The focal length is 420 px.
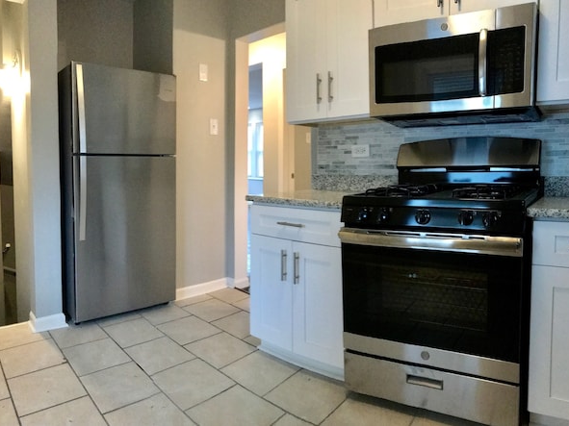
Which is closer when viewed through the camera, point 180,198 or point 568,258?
point 568,258

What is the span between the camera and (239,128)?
11.5ft

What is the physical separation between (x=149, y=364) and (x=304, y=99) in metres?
1.68

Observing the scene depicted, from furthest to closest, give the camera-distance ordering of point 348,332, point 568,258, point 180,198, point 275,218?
point 180,198, point 275,218, point 348,332, point 568,258

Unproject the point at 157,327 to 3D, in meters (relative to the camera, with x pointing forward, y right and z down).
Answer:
(2.72, -0.82, 0.74)

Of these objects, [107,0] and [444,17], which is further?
[107,0]

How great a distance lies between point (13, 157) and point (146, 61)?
4.09ft

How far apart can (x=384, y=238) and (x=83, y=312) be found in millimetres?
2036

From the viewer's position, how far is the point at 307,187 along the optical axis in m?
5.68

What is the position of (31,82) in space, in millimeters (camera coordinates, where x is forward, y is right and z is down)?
(2521, -1508, -780)

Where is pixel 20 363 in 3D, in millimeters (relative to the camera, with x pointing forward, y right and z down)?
(2203, -1373, 787)

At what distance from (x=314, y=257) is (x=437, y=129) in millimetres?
971

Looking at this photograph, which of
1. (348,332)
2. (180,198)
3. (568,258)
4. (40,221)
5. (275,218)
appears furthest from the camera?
(180,198)

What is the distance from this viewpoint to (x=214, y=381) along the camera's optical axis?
203 centimetres

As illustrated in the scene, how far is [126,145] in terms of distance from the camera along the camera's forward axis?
2.80m

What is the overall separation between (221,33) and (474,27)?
2224 millimetres

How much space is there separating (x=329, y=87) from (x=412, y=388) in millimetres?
1550

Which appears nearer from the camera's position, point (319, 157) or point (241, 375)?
point (241, 375)

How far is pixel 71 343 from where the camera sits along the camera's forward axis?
8.07ft

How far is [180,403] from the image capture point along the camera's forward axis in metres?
1.84

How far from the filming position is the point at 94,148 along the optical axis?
2.66 meters

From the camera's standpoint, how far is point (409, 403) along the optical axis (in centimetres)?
171

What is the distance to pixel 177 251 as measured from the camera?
3276mm
